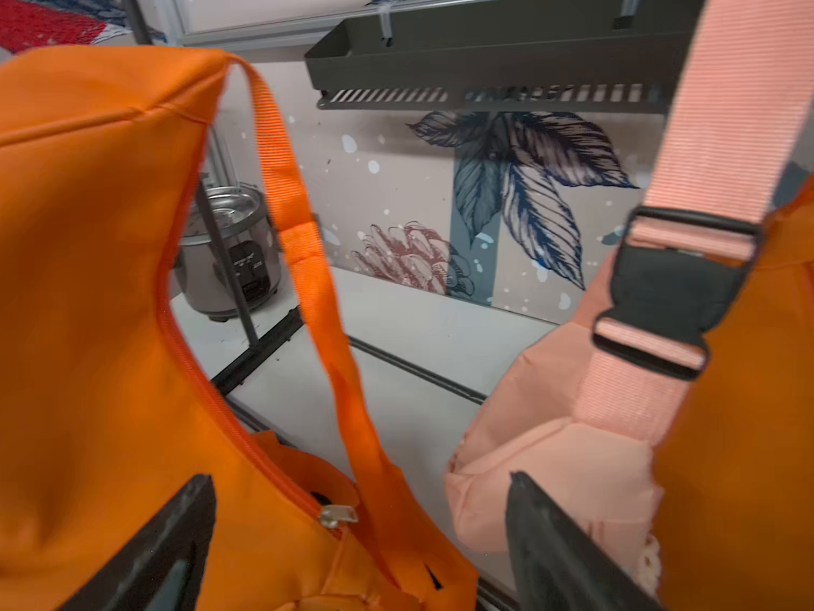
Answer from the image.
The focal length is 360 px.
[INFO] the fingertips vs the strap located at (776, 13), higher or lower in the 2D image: Lower.
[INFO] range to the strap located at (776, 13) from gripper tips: 204 mm.
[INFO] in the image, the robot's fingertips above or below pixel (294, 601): Above.
